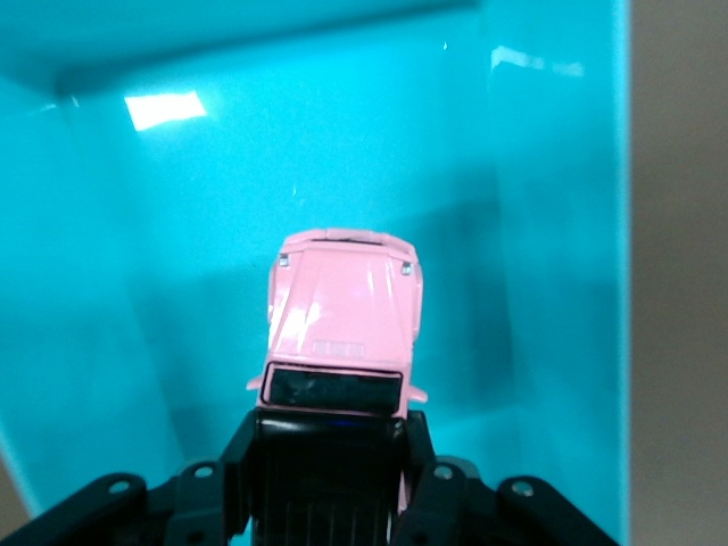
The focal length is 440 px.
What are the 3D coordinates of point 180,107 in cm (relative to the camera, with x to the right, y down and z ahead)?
(-9.6, -8.6, 22.6)

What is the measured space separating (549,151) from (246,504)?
0.603ft

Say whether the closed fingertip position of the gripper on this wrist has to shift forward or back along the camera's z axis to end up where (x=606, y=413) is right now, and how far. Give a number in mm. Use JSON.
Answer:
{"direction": "forward", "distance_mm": 31}

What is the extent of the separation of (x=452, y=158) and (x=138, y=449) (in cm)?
23.5

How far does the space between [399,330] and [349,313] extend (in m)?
0.016

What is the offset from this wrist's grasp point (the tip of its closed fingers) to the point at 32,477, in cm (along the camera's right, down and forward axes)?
(-12.1, 2.0, 0.9)

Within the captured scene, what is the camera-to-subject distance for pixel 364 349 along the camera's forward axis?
134 millimetres

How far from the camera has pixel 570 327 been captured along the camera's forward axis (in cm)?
21.1

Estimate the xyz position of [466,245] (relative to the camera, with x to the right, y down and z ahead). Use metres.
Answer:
(0.058, -0.017, 0.254)

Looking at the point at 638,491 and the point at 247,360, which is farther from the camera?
the point at 638,491

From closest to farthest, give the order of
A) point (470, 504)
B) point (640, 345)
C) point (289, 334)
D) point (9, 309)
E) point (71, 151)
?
1. point (470, 504)
2. point (289, 334)
3. point (9, 309)
4. point (71, 151)
5. point (640, 345)

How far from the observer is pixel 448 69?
9.02 inches

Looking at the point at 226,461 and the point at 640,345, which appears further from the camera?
the point at 640,345

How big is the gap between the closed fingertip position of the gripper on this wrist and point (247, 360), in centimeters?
11.8

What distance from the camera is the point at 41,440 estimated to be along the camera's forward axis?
0.179m

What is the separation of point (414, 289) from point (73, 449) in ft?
0.566

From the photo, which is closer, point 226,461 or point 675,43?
point 226,461

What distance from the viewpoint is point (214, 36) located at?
0.208 m

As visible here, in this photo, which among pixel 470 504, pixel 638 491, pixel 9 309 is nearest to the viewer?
pixel 470 504

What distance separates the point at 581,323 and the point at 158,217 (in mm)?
222

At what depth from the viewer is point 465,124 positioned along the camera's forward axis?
23.5 centimetres

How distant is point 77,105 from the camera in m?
0.222

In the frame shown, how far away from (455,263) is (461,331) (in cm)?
4.4

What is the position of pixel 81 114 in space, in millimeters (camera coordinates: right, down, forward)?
(-146, -82, 223)

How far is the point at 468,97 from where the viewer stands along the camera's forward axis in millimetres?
231

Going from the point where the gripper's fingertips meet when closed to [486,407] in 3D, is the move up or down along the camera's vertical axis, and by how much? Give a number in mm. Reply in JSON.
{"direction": "down", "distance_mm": 27}

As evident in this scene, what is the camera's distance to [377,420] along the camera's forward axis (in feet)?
0.422
